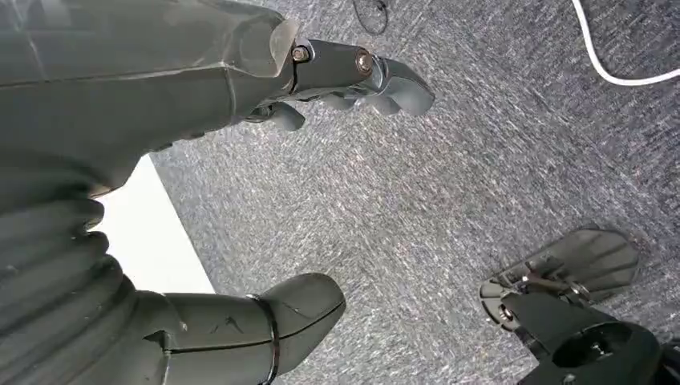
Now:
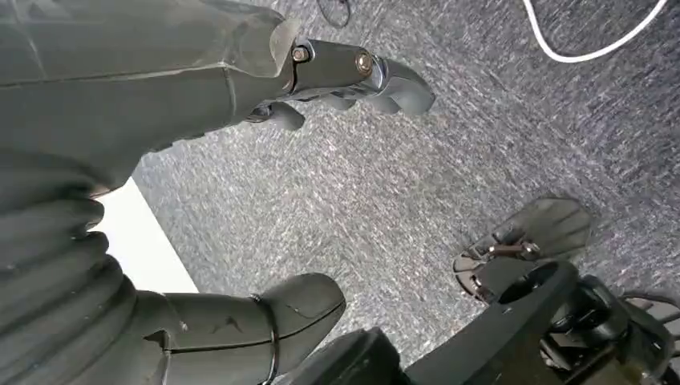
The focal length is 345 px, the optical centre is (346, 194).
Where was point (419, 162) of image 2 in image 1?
[451, 179]
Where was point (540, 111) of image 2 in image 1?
[587, 135]
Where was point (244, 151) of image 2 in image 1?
[268, 153]
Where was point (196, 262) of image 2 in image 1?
[213, 261]
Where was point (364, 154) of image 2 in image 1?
[392, 166]
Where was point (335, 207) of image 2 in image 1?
[358, 218]
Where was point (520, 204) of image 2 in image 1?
[558, 233]
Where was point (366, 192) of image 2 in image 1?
[391, 205]
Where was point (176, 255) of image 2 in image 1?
[194, 252]
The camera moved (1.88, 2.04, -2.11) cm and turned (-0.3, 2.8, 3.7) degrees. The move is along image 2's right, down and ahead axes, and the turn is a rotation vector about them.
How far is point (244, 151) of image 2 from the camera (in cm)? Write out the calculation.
Same point in image 1: (268, 153)
Lens distortion: small
Corrected for the turn = (268, 153) rotated by (0.3, -2.8, -3.7) degrees = (247, 156)
Parallax in y = 156 - 151 = 5 px, too small to triangulate
Depth ≈ 95.2 cm
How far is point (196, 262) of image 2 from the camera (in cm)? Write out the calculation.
Same point in image 1: (213, 261)
Lens distortion: small
Corrected for the turn = (213, 261) rotated by (0.3, -2.8, -3.7) degrees = (198, 270)
Parallax in y = 270 - 262 = 8 px, too small to triangulate
Depth ≈ 118.9 cm
